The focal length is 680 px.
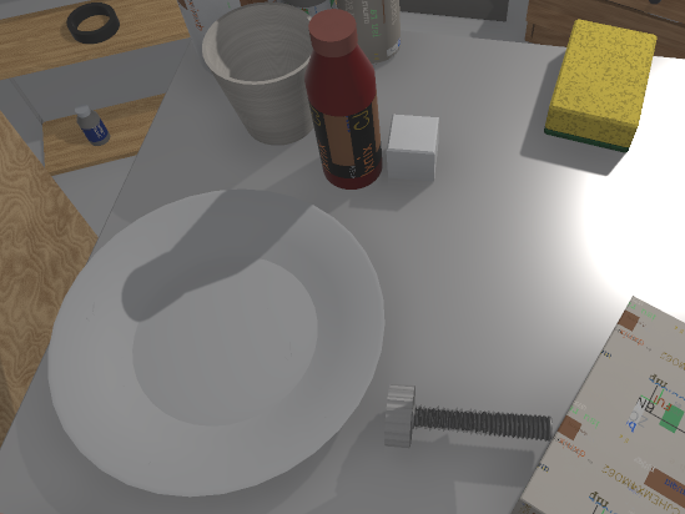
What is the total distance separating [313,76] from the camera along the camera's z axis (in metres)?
0.456

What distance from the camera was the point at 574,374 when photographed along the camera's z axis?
44.7cm

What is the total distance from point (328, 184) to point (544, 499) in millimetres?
298

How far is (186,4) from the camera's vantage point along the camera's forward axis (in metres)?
0.550

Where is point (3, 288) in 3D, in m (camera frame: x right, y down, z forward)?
(-0.447, 0.042, 0.963)

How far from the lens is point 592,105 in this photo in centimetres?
52.1

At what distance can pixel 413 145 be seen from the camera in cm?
51.3

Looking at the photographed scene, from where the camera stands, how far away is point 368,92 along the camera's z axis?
46.4 centimetres

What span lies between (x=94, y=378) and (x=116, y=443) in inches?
2.00

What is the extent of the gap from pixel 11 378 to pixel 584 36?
0.872 metres

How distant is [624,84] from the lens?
529 mm

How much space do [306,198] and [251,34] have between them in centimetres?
14.0

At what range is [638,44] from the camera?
0.549 metres

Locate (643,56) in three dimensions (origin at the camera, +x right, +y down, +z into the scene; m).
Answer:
(0.248, -0.166, 0.542)

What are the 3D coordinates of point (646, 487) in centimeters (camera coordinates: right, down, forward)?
(15.7, 11.9, 33.9)

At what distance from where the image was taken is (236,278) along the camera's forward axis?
508 mm
